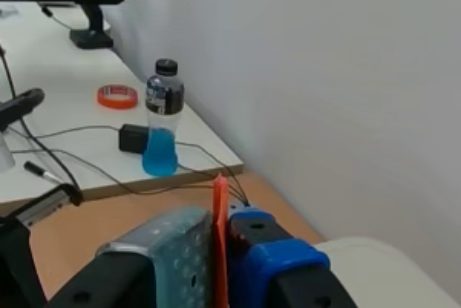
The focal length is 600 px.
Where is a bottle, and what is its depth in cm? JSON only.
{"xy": [166, 91], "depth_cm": 105.5}
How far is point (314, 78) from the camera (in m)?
1.026
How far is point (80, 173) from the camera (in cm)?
110.9
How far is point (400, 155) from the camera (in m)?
0.896
